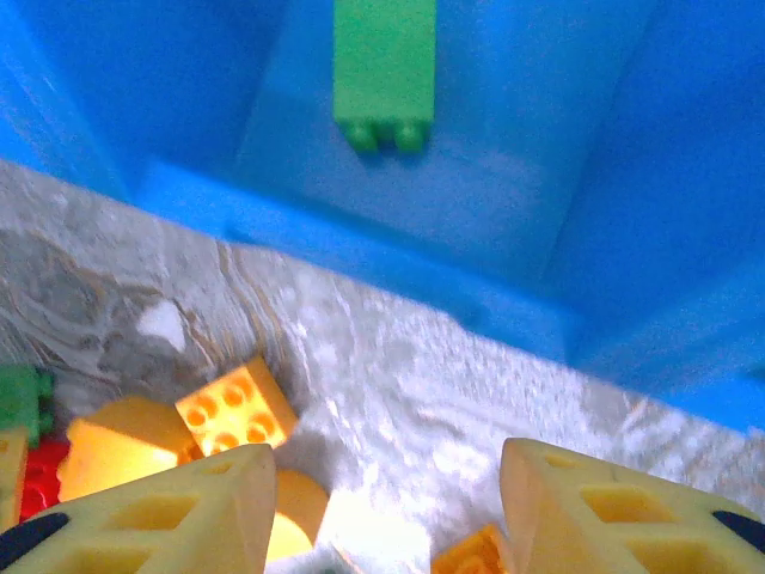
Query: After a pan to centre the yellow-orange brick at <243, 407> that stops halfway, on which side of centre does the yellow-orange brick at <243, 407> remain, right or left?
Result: left
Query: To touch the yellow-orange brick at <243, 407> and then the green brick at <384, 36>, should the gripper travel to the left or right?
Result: right
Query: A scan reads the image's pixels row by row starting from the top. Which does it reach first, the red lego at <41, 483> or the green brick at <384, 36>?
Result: the green brick
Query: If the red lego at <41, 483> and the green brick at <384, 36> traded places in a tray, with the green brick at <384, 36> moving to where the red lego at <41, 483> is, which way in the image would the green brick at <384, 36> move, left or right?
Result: left
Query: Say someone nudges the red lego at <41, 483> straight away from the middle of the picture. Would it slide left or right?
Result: left
